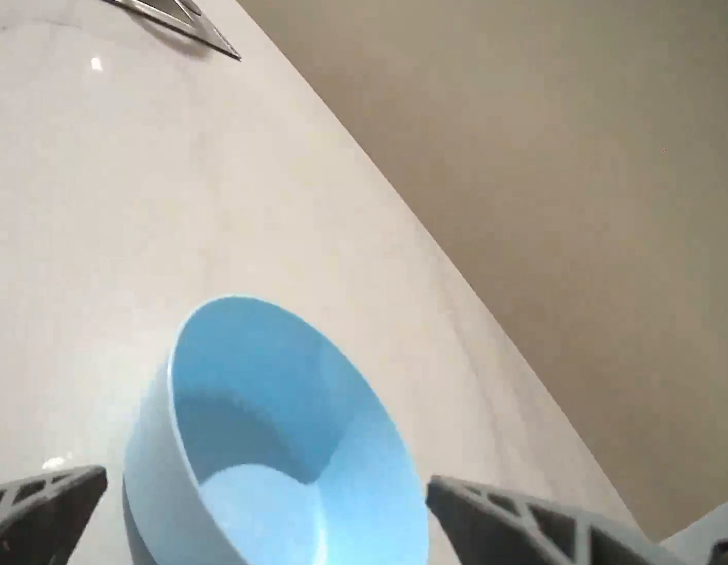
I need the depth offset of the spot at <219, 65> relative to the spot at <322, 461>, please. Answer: 320mm
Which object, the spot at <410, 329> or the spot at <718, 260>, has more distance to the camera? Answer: the spot at <718, 260>
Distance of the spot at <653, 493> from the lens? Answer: 1058mm
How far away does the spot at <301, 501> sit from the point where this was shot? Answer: 200mm
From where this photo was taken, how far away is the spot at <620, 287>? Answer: 1027mm
